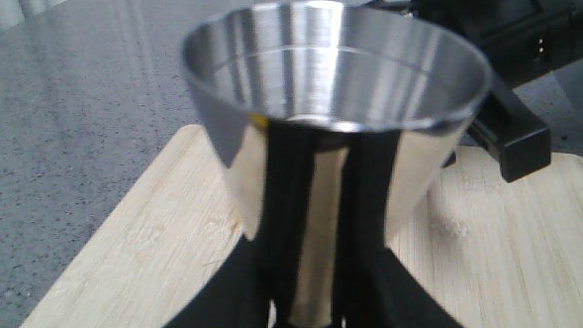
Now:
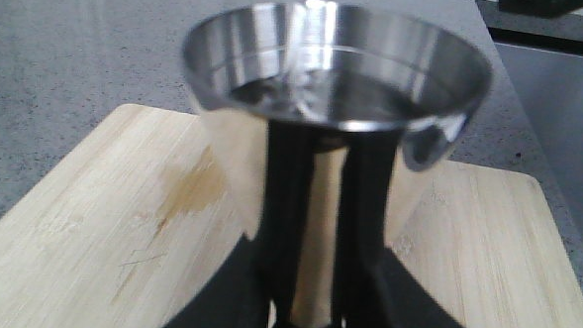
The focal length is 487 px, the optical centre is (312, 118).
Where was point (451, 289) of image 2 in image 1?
[511, 266]
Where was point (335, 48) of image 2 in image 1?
moved
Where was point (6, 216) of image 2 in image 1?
[98, 231]
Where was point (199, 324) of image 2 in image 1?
on the gripper
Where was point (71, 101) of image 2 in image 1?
[136, 128]
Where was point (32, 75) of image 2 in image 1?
[98, 109]
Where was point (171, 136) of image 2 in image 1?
hidden
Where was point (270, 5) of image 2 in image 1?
moved
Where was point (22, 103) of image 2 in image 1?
[93, 134]
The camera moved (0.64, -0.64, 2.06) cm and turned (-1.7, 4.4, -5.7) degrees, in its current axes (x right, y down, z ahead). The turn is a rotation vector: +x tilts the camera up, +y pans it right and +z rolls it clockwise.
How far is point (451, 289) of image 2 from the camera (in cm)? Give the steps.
Same point in image 1: (511, 266)
Lens distortion: small
Corrected for the turn = (511, 266) rotated by (1.7, -4.4, 5.7) degrees = (453, 263)
Shift in y = 263 - 289 = -26 px
Pixels from centre = 263 - 118 = 145 px
Depth = (focal length · move down - pixels from centre · move ahead) / shift = (487 · (-0.64) - 145 · 2.06) / (-26) = (-311.68 - 298.7) / (-26) = -610.38 / (-26) = 23.5 cm
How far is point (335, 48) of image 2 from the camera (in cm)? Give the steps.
Same point in image 1: it moved, so can't triangulate
Depth ≈ 9.8 cm
